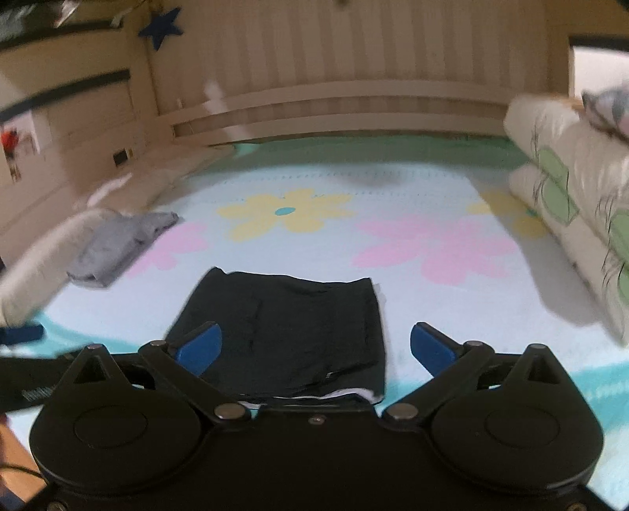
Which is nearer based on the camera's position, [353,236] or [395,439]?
[395,439]

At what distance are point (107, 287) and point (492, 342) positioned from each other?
731 millimetres

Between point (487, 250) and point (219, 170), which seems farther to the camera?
point (219, 170)

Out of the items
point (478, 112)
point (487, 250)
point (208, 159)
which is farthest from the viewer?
point (208, 159)

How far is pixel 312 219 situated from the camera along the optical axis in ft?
2.119

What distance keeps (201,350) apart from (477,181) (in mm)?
841

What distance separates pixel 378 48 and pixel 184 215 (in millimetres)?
954

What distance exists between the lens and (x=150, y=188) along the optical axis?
0.900 metres

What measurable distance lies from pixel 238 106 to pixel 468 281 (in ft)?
3.825

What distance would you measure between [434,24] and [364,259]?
1041mm

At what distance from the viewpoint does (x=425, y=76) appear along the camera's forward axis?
95.3cm

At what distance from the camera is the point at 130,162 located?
1.064 meters

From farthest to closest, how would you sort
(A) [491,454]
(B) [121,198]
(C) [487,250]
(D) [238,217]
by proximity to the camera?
(B) [121,198], (D) [238,217], (C) [487,250], (A) [491,454]

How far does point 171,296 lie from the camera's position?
0.484 m

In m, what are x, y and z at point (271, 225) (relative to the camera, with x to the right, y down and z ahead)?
(-0.113, -0.078, 0.650)

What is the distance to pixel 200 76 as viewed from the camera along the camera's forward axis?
1.093 m

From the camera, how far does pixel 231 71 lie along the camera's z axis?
3.512 ft

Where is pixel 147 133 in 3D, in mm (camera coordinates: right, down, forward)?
(-858, -622, 1161)

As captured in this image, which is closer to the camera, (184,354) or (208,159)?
(184,354)

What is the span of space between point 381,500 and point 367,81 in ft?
3.987

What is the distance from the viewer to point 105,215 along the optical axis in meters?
0.725

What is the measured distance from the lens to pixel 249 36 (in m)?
0.967

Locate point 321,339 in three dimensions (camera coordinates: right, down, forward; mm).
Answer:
(0, 94, 342)
